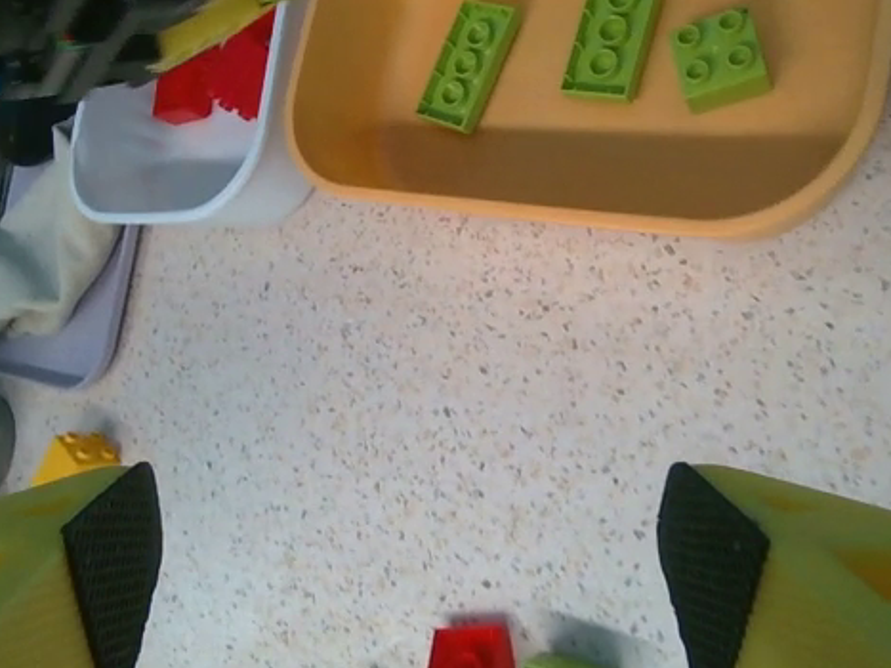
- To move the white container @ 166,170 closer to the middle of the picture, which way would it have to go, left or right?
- Right.
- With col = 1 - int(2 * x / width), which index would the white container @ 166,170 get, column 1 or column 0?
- Column 1.
